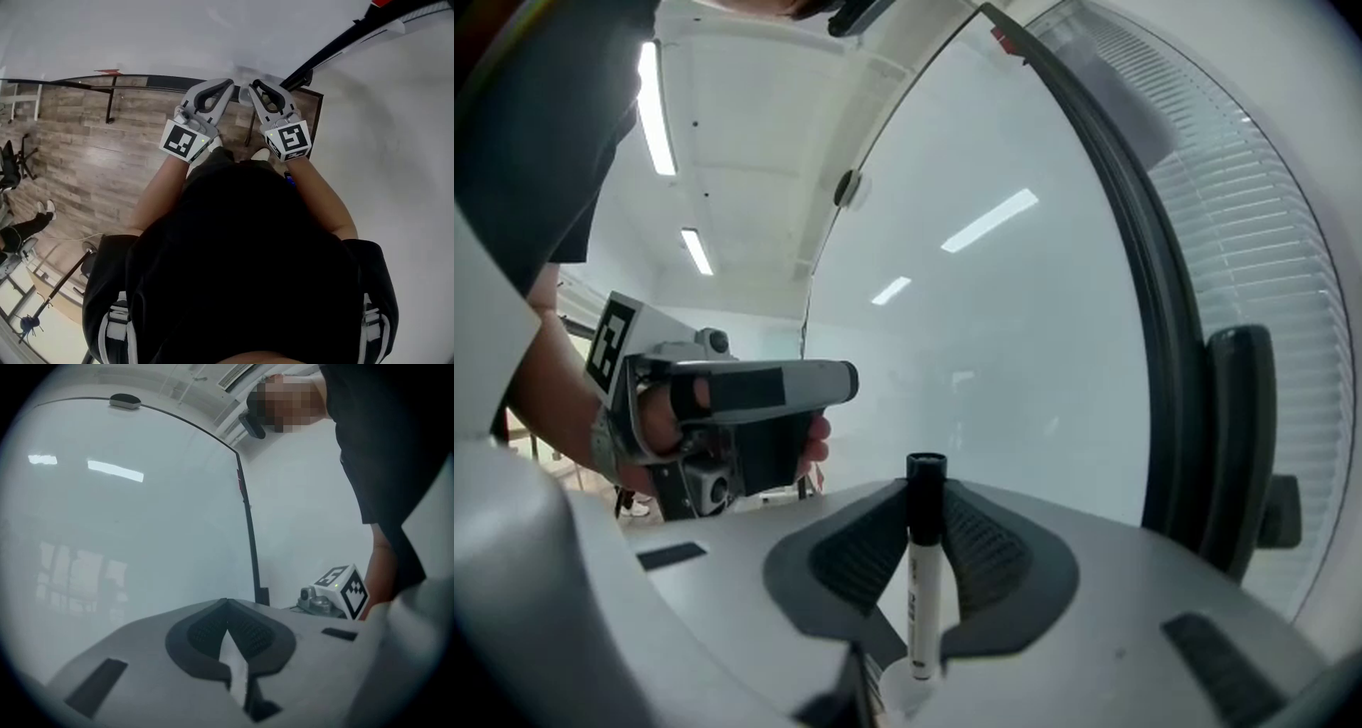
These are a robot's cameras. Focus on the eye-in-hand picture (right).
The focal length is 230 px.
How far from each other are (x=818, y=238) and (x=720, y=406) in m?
3.820

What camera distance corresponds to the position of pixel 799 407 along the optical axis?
0.368 ft

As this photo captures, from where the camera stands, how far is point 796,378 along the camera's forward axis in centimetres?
11.2

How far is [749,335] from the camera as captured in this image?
3.778m

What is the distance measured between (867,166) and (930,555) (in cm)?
67.0

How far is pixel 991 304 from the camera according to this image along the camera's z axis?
0.472 ft

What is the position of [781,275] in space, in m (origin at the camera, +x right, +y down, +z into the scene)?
(-2.414, -1.666, 4.061)

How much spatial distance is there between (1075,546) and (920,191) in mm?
324

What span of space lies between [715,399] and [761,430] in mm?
42

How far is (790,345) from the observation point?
13.571ft

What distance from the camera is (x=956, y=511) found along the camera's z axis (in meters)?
0.088

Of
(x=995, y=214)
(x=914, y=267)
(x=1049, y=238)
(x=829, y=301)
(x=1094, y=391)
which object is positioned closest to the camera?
(x=1094, y=391)

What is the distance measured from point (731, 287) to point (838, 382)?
491.0cm

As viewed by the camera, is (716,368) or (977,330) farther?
(977,330)

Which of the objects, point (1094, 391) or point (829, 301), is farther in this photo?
point (829, 301)

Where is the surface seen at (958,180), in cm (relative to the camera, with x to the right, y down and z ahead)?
(4.4, -16.8, 18.1)

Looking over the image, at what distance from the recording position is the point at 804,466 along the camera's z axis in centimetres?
14.8

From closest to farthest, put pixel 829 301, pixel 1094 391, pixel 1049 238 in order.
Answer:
1. pixel 1094 391
2. pixel 1049 238
3. pixel 829 301

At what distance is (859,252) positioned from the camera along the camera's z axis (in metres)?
0.436

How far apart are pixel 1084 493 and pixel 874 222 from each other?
0.444m

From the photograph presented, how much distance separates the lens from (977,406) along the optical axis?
147 mm

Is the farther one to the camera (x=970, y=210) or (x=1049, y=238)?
(x=970, y=210)

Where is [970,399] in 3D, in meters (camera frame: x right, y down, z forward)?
(0.042, 0.024, 0.153)
